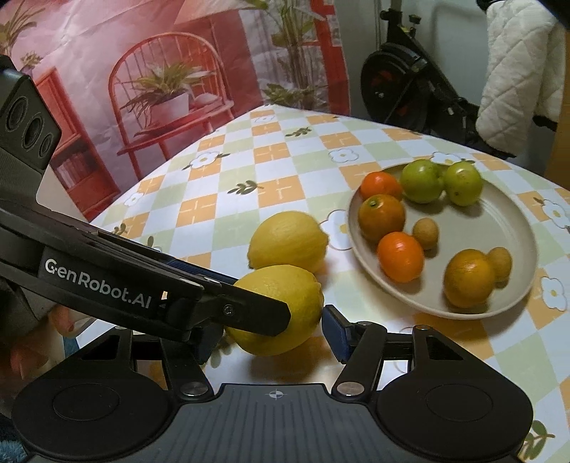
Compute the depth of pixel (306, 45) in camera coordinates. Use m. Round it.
Roughly 0.79 meters.
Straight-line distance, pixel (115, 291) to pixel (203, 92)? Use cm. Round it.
About 96 centimeters.
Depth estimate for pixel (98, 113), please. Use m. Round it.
The camera is 0.68 meters from pixel (98, 113).
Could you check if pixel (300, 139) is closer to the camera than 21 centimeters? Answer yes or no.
No.
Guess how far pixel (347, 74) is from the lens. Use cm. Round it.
It's about 91 centimeters away.
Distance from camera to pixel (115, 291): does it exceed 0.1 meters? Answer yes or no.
No.
